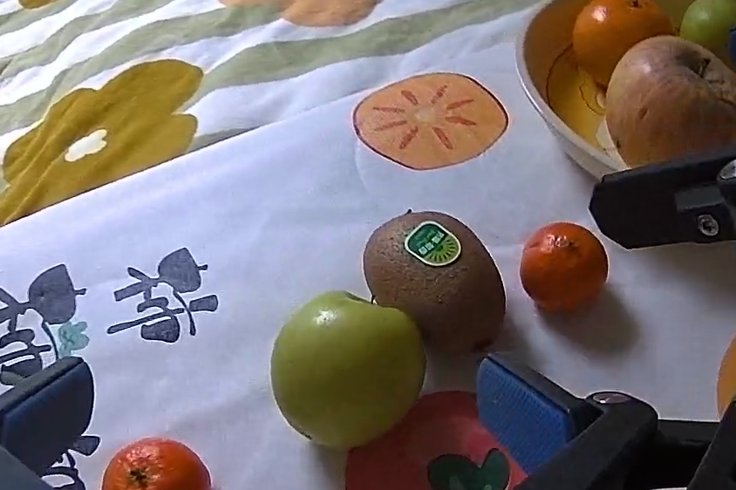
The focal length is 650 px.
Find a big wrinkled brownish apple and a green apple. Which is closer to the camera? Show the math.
Big wrinkled brownish apple: pixel (678, 100), depth ~ 23.1 cm
Green apple: pixel (348, 357), depth ~ 20.8 cm
Depths: 20.8 < 23.1
Answer: green apple
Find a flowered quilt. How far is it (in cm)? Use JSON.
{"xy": [154, 34], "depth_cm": 80.7}
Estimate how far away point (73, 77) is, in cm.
78.9
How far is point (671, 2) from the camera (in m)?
0.344
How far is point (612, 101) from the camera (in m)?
0.260
